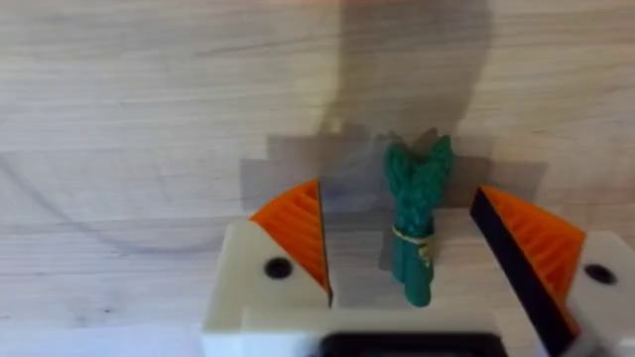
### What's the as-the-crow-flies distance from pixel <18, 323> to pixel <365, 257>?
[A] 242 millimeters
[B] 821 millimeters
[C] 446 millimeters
[A]

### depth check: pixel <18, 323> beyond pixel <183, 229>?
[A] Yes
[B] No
[A]

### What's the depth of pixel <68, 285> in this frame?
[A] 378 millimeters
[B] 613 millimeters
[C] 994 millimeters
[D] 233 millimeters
[D]

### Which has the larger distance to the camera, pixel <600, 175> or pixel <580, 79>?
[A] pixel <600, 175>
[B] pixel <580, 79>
[A]

